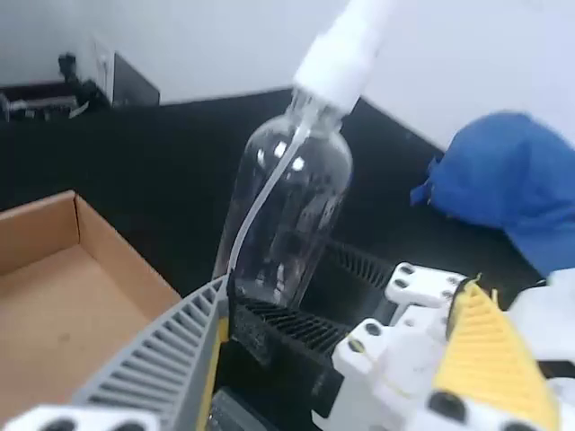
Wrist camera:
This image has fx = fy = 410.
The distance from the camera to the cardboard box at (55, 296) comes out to 0.304 m.
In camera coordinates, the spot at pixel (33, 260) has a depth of 0.317 m.
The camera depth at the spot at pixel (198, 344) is 0.097 m.
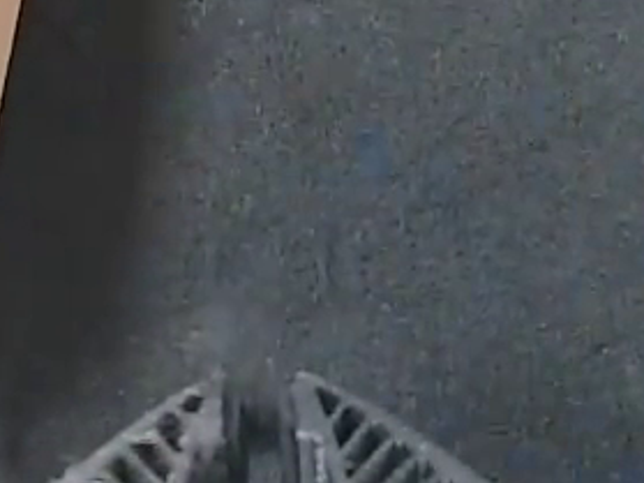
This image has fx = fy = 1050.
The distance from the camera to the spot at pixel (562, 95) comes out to 0.217 m.
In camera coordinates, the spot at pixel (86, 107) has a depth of 0.211 m.
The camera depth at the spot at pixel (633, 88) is 0.219 m.
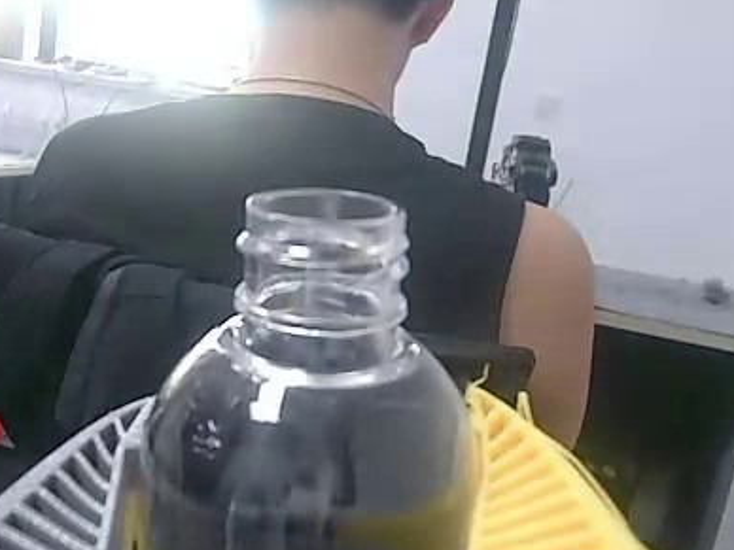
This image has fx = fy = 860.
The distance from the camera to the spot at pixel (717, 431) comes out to 1.883 m.
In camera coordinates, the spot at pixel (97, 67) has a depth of 2.379 m.
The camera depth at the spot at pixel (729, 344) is 1.753 m.
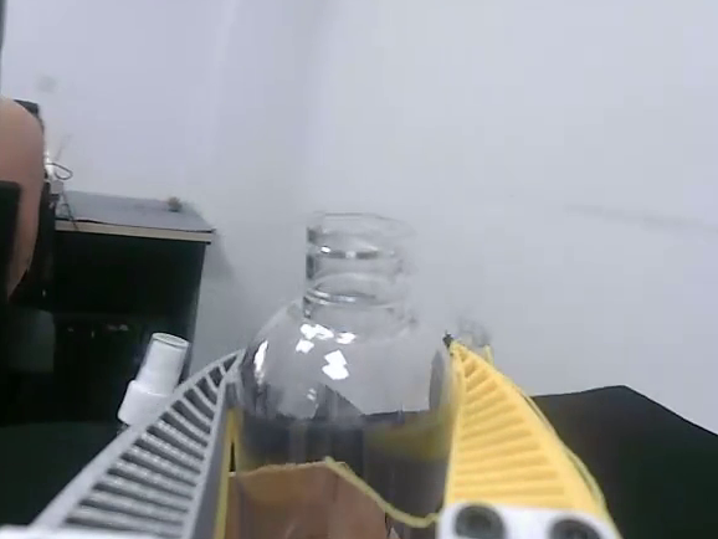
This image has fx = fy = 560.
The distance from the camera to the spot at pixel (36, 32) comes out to 1.850 m.
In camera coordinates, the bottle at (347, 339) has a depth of 0.111 m.
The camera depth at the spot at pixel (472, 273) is 1.021 m.
